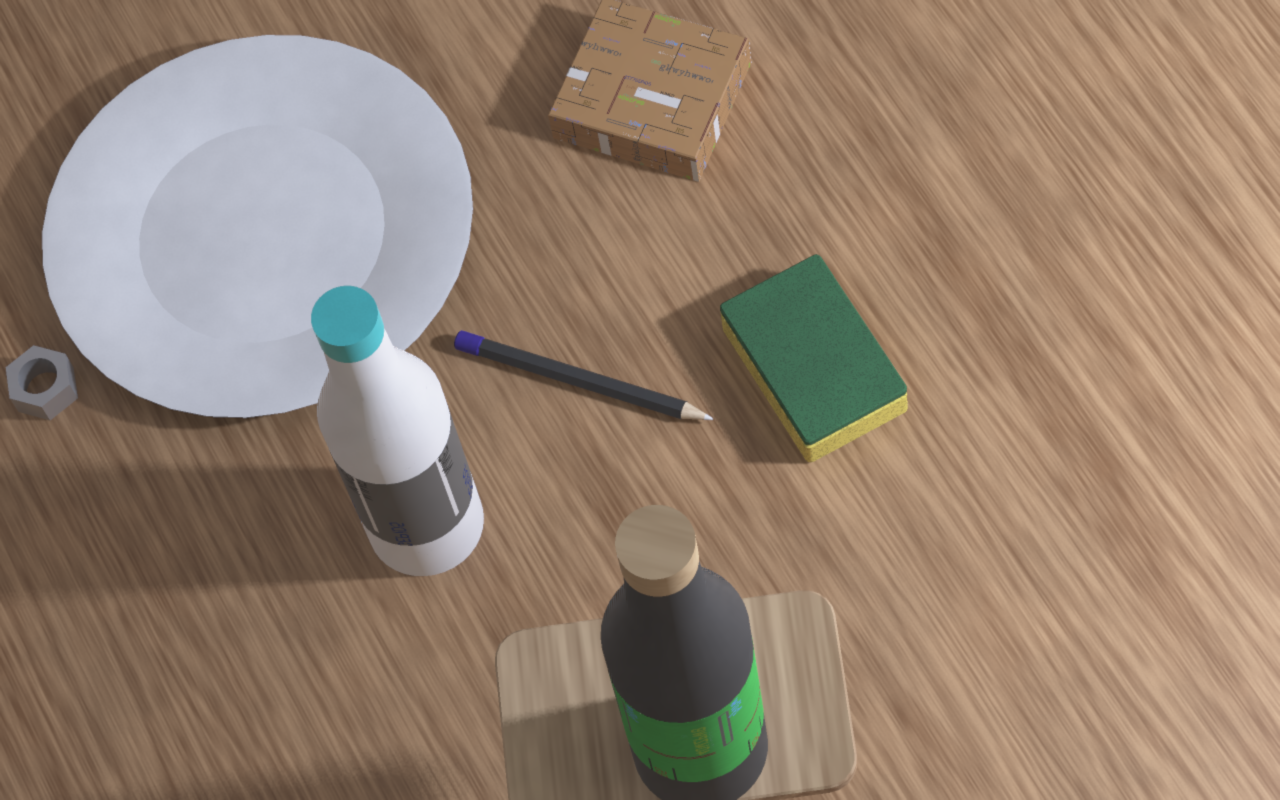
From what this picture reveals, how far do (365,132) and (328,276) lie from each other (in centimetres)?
8.7

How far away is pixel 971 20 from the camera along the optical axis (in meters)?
1.613

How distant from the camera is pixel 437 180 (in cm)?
158.4

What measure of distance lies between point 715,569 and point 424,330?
0.208 meters

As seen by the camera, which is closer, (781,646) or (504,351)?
(781,646)

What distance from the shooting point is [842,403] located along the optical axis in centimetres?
149.0

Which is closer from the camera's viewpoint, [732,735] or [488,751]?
[732,735]

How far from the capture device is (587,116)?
1579mm

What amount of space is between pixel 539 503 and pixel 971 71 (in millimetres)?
337

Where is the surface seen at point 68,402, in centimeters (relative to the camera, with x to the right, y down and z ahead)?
(-30.1, 0.1, 155.8)

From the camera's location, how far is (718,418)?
4.998ft

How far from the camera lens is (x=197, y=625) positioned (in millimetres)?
1500

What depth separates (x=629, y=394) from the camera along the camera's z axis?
152.3cm

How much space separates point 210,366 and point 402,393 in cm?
22.8

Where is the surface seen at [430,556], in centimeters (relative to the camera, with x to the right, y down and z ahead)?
(-10.5, 7.8, 147.9)

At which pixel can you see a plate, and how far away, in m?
(252,220), 1.595 m

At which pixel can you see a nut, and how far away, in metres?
[35,367], 1.563 metres

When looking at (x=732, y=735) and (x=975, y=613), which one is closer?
(x=732, y=735)

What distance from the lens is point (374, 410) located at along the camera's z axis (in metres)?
1.352
